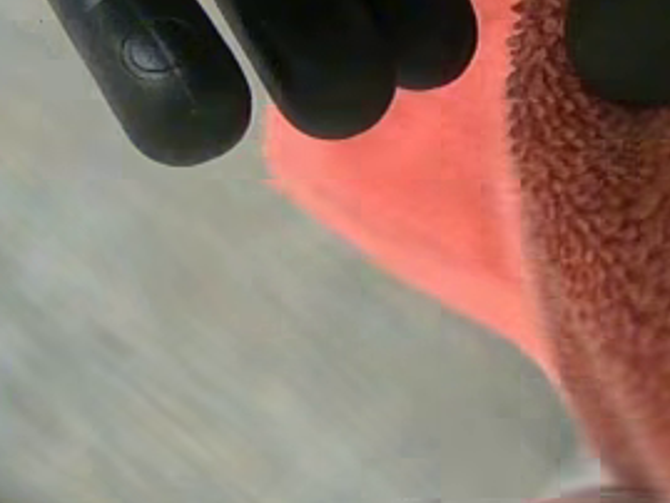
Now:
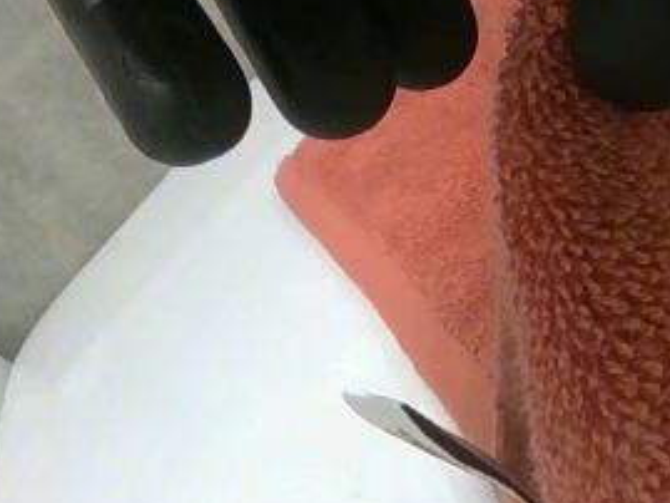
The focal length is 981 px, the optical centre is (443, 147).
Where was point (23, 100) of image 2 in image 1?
[369, 472]
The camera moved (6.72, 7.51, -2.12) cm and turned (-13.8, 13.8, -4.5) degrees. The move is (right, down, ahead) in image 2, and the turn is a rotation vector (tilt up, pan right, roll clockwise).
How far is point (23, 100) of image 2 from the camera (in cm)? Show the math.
Match in image 1: (369, 472)
Lens distortion: small
With the camera's turn undone = (369, 472) rotated by (13.8, -13.8, 4.5) degrees = (114, 217)
Disparity in y = 217 - 100 = 117 px
Pixels from centre = 217 - 147 = 70 px
Depth = (focal length * move down - pixels from centre * move ahead) / disparity = (981 * 7.51 - 70 * (-2.12)) / 117 = (7367.31 - (-148.4)) / 117 = 7515.71 / 117 = 64.2 cm
